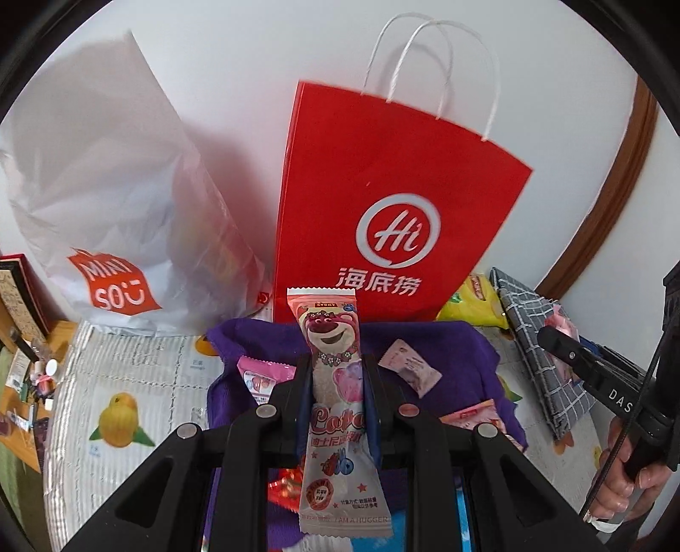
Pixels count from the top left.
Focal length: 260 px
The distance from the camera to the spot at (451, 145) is 174 mm.
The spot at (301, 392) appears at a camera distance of 89 mm.
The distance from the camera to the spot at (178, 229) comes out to 171 mm.
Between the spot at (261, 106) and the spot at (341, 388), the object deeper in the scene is the spot at (261, 106).
